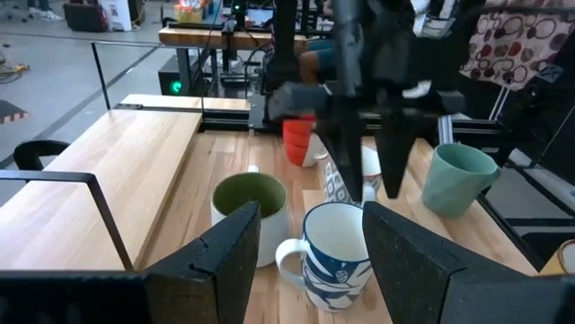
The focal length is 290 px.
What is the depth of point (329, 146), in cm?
27.7
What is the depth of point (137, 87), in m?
2.909
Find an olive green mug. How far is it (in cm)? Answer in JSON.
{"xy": [464, 172], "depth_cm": 41.6}
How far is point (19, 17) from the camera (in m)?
4.489
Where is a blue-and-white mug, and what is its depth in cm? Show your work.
Pixel: (336, 265)
Opposite edges: (303, 226), (367, 281)
Apparent span = √((367 − 303)² + (281 − 226)²) = 84 px
Actual span ≈ 8.3 cm
Depth = focal length × actual span ÷ apparent span = 290 × 8.3 ÷ 84 = 28.7 cm
